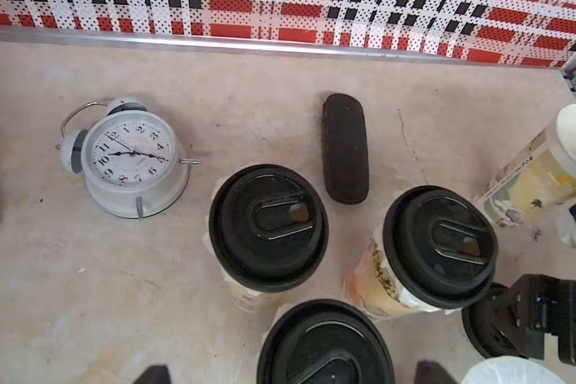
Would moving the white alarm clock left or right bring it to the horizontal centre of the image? right
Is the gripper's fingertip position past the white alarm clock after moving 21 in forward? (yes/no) yes
